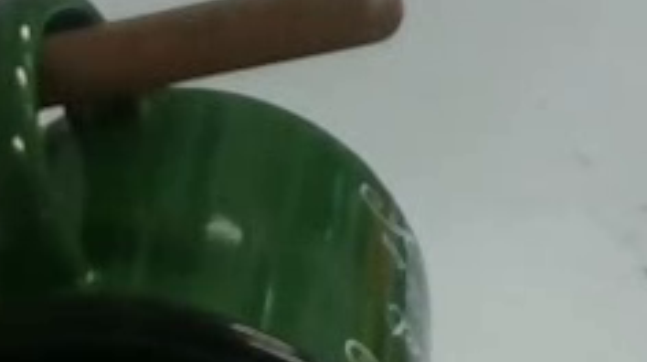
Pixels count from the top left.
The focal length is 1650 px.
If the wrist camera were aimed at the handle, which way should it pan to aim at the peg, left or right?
right
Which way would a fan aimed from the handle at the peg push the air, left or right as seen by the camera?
right
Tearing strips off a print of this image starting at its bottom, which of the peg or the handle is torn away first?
the handle
